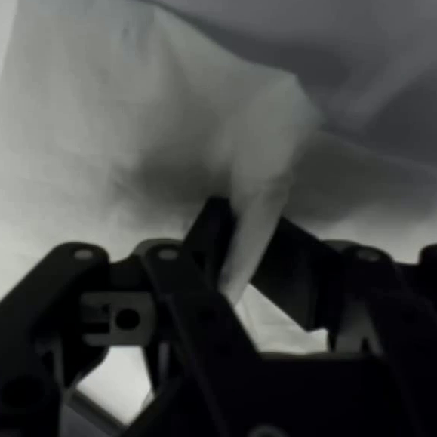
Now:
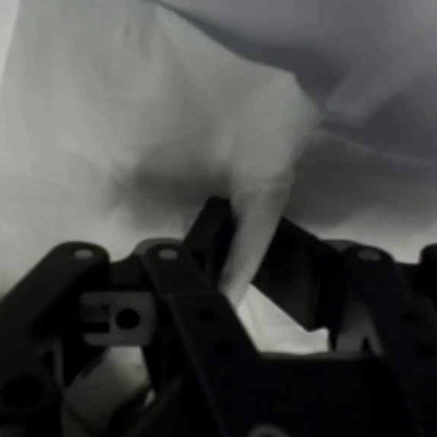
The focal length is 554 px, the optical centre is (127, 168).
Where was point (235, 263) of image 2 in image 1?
on the gripper
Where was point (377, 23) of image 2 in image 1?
out of view
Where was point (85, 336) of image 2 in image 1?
on the gripper
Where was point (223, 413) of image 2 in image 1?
on the gripper
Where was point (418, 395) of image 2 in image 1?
on the gripper
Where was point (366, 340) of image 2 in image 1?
on the gripper
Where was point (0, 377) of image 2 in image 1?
on the gripper
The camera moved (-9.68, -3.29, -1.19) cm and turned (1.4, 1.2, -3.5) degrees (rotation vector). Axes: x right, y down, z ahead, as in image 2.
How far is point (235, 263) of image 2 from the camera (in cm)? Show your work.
Match in image 1: it moves with the camera, so can't triangulate
Estimated depth: about 12.5 cm
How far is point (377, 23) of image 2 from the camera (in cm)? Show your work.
Match in image 1: out of view, so can't triangulate
Estimated depth: about 14.5 cm
